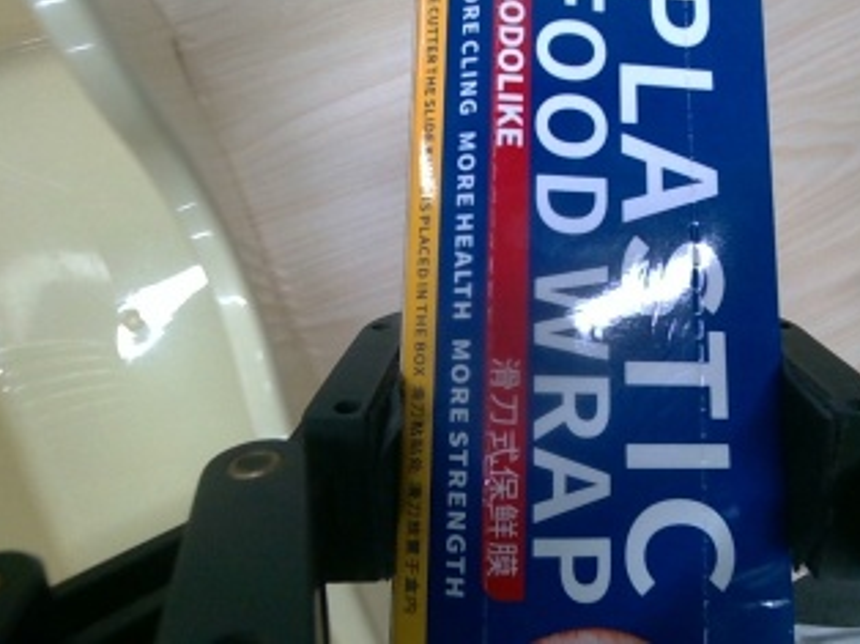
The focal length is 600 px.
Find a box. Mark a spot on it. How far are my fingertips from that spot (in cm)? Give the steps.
Where the fingertips would meet: pixel (565, 354), depth ≈ 11.4 cm
Box: pixel (590, 527), depth ≈ 7.9 cm
Forward = object depth - fingertip depth = 7.9 - 11.4 = -3.5 cm
Right of the fingertips ≈ 0.0 cm
Down from the fingertips ≈ 2.1 cm
Straight-line distance = sqrt(forward^2 + right^2 + down^2) = sqrt((-3.5)^2 + 0.0^2 + 2.1^2) = 4.1 cm
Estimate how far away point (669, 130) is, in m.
0.091
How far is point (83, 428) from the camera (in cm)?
29.2
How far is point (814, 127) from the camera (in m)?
0.374
